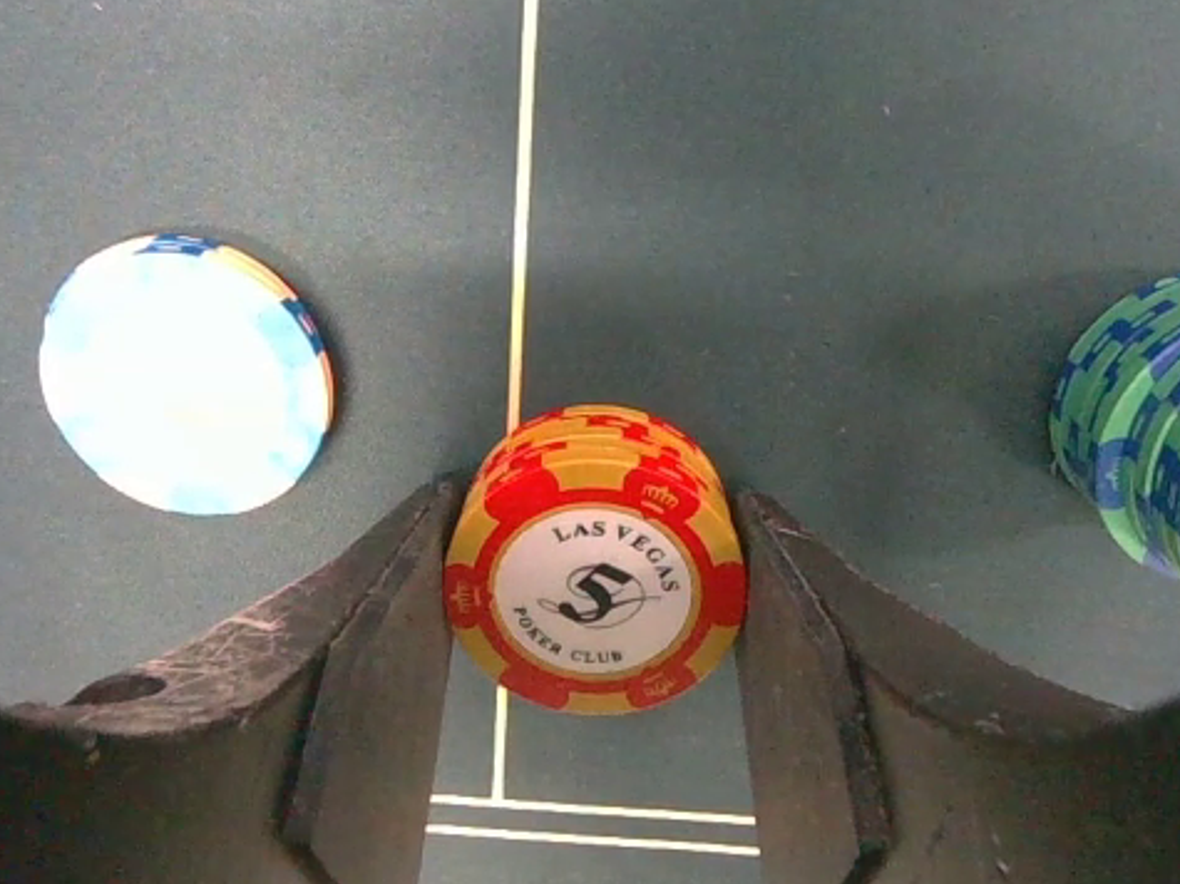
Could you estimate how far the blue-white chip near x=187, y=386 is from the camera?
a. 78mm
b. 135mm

b

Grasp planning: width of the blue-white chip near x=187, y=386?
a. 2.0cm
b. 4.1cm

b

